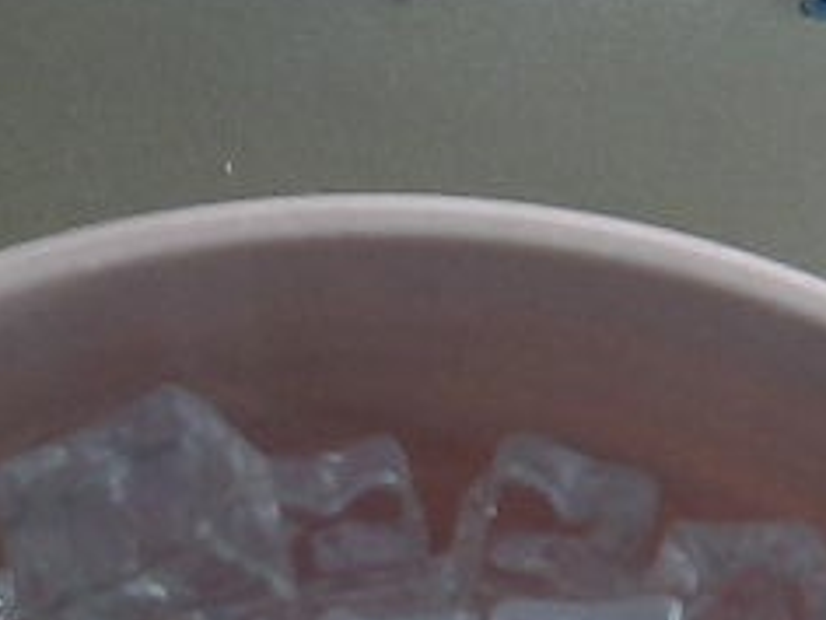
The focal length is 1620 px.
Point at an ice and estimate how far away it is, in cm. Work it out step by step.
Location: (558, 523)
Opposite edges: (460, 518), (652, 518)
Apparent size = 652 − 460 = 192 px
Physical size ≈ 2.1 cm
Depth = focal length × physical size ÷ apparent size = 1620 × 2.1 ÷ 192 = 17.7 cm
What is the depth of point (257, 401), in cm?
16.7
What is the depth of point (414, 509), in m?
0.177
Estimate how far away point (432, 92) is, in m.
0.236
